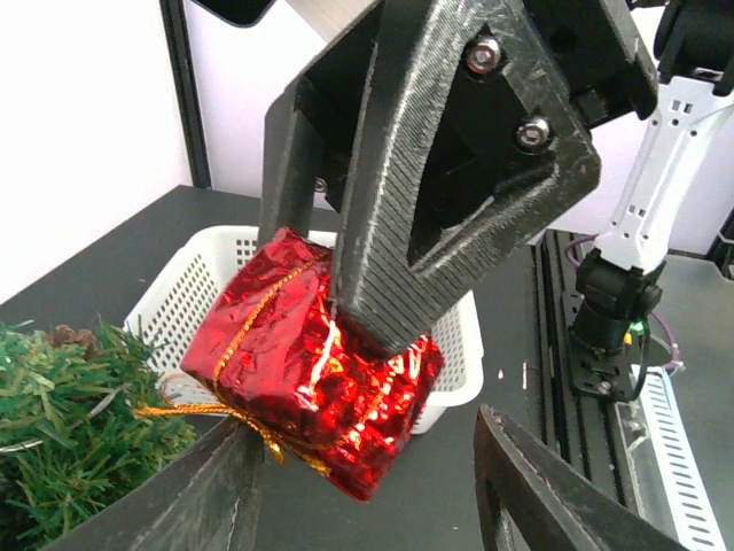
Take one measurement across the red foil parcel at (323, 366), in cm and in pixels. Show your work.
Actual size: about 4.5 cm
Edges: (228, 285), (407, 439)
Size in the image = sqrt((407 - 228)^2 + (439 - 285)^2) = 236 px
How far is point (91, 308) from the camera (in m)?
0.614
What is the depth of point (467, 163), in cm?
13.1
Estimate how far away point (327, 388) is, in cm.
7.1
